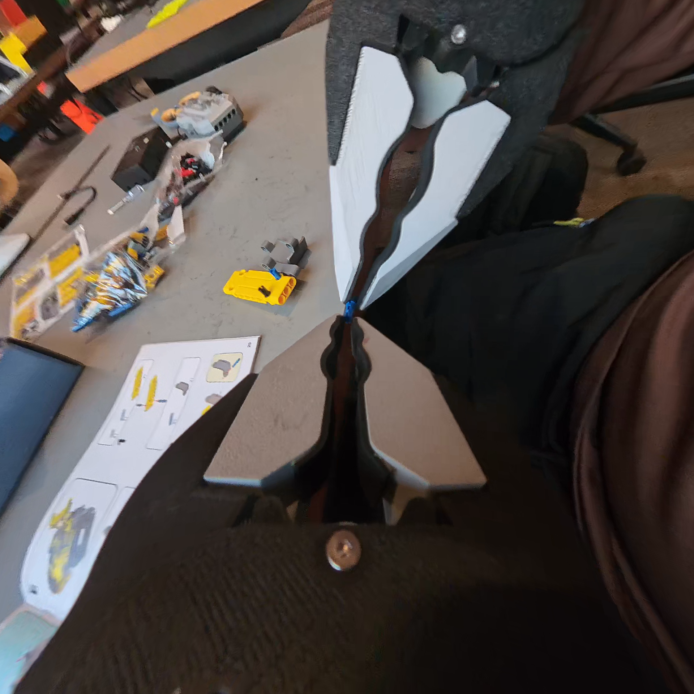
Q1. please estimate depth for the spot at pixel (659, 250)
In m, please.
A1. 0.203 m.

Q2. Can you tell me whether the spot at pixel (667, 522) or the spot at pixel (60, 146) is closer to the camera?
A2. The spot at pixel (667, 522).

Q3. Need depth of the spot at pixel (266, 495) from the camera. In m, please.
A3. 0.063 m.

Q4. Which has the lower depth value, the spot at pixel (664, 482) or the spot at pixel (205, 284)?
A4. The spot at pixel (664, 482).

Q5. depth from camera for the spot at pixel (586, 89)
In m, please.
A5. 0.189 m.

